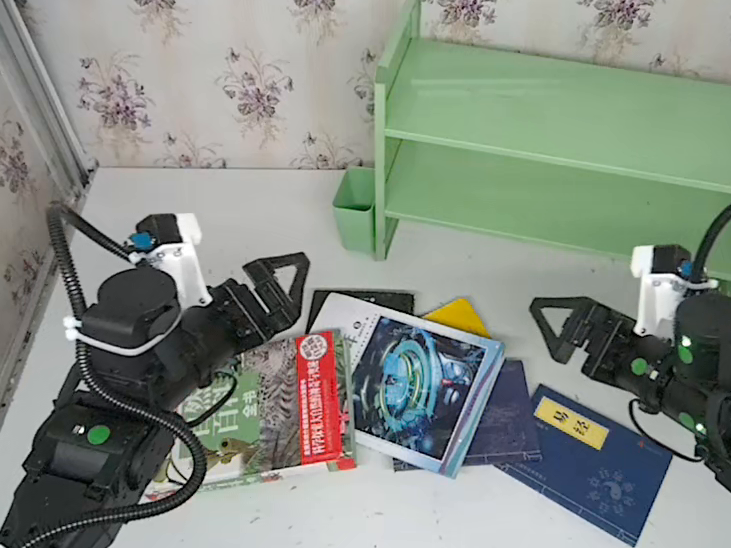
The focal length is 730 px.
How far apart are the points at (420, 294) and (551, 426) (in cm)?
26.5
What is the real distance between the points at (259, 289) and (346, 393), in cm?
31.6
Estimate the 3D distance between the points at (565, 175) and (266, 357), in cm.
44.1
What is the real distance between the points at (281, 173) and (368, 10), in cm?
31.8
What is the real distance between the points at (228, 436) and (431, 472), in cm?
24.9
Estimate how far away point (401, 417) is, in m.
0.901
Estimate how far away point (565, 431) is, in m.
0.926
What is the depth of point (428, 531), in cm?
85.6
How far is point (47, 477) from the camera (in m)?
0.497
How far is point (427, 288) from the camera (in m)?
1.071
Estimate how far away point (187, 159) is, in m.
1.257
